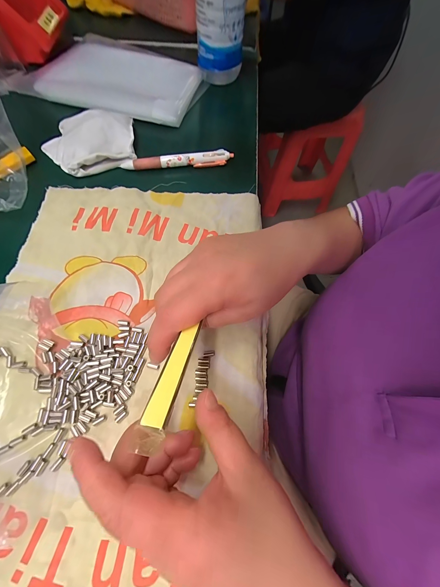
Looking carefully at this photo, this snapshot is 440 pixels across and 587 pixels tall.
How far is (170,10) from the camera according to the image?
16.63 inches

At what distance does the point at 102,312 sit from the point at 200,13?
0.422 metres

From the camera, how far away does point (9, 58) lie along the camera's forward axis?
0.370 m

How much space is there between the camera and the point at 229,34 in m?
0.331

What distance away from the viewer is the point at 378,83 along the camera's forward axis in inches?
29.75

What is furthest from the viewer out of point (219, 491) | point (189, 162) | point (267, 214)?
point (267, 214)

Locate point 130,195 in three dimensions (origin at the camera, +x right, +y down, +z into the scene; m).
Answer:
(-0.109, -0.118, 0.284)

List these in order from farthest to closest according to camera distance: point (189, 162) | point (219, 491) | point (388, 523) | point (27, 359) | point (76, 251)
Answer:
point (189, 162) → point (76, 251) → point (27, 359) → point (388, 523) → point (219, 491)

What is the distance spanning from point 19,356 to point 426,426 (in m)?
0.324

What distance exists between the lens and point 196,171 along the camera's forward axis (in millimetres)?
309

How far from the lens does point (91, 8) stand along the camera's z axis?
1.551 ft

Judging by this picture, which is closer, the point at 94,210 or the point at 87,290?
the point at 87,290

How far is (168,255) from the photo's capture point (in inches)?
9.99

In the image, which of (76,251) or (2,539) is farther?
(76,251)

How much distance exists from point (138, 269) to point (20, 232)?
189 millimetres

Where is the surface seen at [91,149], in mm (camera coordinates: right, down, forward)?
(-164, -184, 299)

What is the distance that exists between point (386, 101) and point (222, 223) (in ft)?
3.636

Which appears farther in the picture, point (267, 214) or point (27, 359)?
point (267, 214)

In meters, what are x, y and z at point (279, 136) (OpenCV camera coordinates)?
(0.219, -0.583, 0.865)

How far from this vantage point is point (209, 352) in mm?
215

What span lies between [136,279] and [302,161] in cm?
142.9

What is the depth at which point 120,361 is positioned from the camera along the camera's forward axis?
20.9 centimetres

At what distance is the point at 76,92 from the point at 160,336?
0.395m
